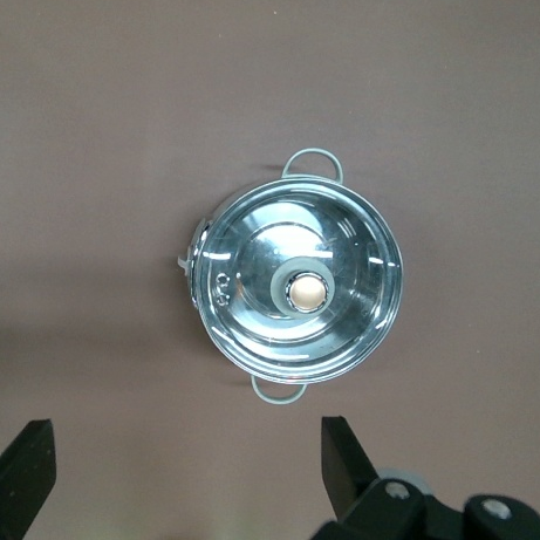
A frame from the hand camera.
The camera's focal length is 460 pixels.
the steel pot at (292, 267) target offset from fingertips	right by 4 inches, up by 1 inch and forward by 13 inches
